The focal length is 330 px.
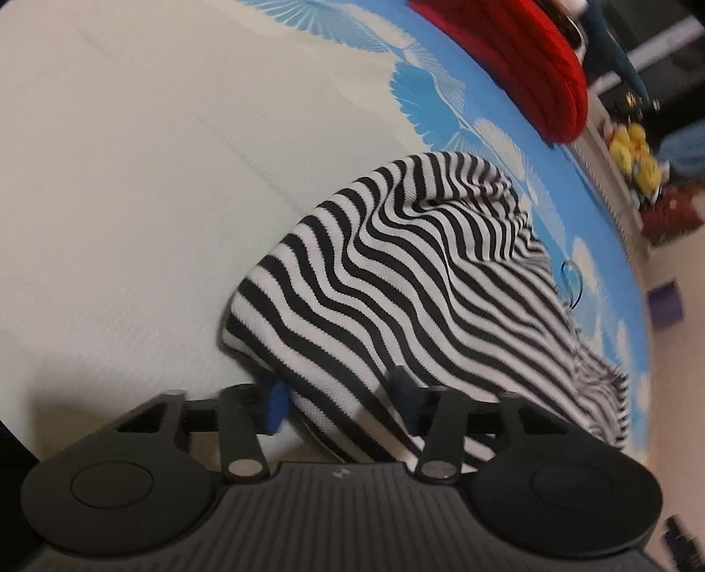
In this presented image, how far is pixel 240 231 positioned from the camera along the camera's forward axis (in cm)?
15.5

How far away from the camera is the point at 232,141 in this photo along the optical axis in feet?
0.549

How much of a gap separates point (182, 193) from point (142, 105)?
7.4cm

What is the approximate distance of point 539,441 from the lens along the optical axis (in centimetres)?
6.2

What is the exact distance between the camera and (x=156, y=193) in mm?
137

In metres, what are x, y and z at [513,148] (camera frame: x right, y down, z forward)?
(0.245, -0.214, 0.403)

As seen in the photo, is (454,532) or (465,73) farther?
(465,73)

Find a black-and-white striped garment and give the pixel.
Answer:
(397,273)

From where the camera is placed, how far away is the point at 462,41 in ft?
1.814

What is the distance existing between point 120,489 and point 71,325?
0.096 m

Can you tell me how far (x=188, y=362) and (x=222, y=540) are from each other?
3.91 inches

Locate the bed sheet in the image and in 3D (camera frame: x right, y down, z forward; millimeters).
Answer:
[110, 176], at (-119, -59, 125)

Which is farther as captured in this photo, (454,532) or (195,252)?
(195,252)

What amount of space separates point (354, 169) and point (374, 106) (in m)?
0.089

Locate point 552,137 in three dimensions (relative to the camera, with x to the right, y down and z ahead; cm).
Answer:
(50.5, -38.5, 61.8)

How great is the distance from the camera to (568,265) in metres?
0.384

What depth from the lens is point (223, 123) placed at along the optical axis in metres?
0.168

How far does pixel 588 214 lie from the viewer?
57.8 centimetres

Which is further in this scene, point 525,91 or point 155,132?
point 525,91
